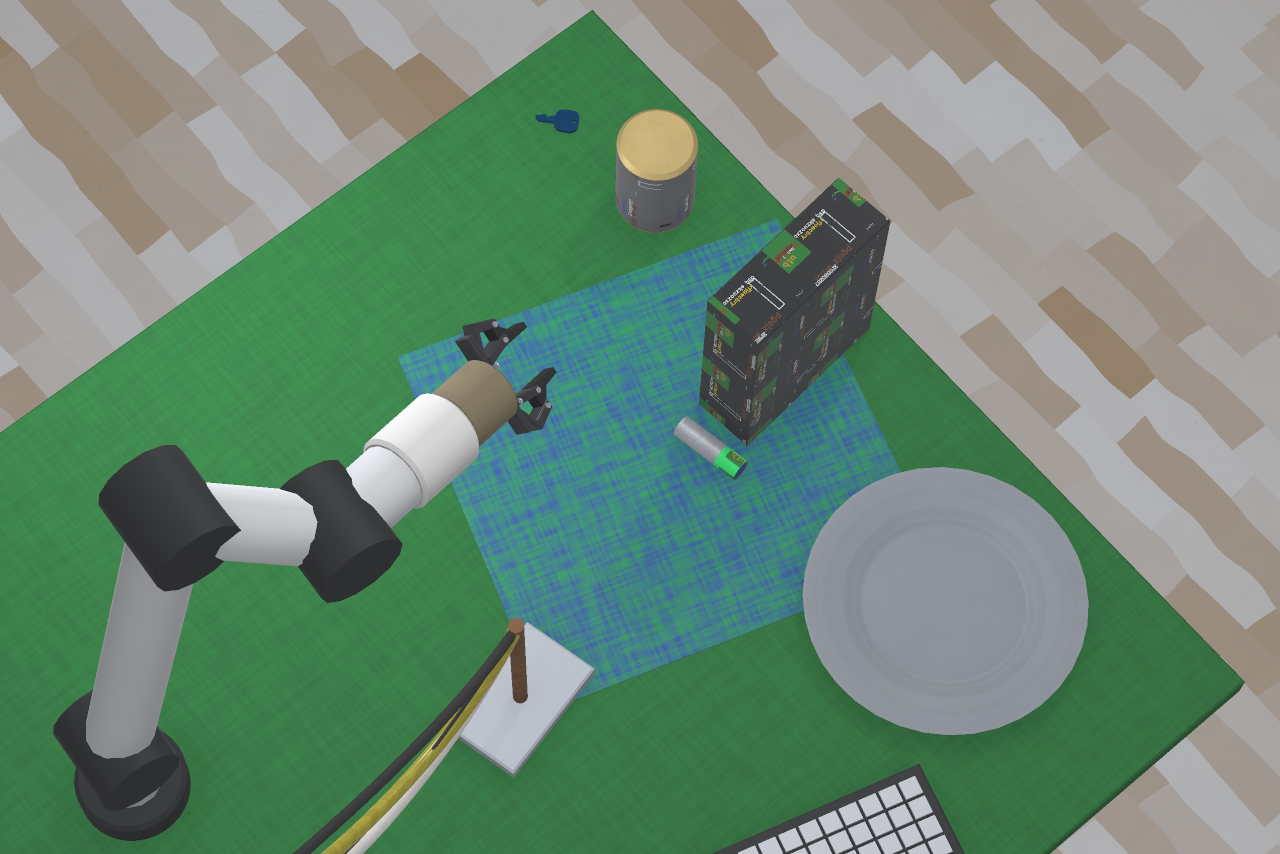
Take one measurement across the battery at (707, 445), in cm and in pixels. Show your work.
Physical span ≈ 7.2 cm
Opposite edges: (679, 424), (742, 471)
Span in pixels = √((742 − 679)² + (471 − 424)²) = 79 px
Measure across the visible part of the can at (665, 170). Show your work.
Physical span ≈ 7.2 cm
Opposite edges: (616, 170), (695, 171)
Span in pixels = √((695 − 616)² + (171 − 170)²) = 79 px
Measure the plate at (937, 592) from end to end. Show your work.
Physical span ≈ 25.0 cm
Opposite edges: (846, 501), (1045, 700)
Span in pixels = √((1045 − 846)² + (700 − 501)²) = 281 px
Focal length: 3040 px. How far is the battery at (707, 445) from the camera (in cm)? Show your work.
Distance from the camera = focal length × physical span ÷ span in pixels = 3040 × 7.2 ÷ 79 = 277.1 cm
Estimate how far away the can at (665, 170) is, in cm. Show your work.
Distance from the camera = focal length × physical span ÷ span in pixels = 3040 × 7.2 ÷ 79 = 277.1 cm
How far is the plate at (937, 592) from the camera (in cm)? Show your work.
Distance from the camera = focal length × physical span ÷ span in pixels = 3040 × 25.0 ÷ 281 = 270.5 cm
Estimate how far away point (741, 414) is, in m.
2.71
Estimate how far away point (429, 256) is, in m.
2.83
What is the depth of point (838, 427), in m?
2.77
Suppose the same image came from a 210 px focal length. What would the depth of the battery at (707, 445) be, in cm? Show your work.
Distance from the camera = focal length × physical span ÷ span in pixels = 210 × 7.2 ÷ 79 = 19.1 cm
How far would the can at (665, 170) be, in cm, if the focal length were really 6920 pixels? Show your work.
Distance from the camera = focal length × physical span ÷ span in pixels = 6920 × 7.2 ÷ 79 = 630.7 cm
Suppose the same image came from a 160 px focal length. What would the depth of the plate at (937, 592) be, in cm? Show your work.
Distance from the camera = focal length × physical span ÷ span in pixels = 160 × 25.0 ÷ 281 = 14.2 cm
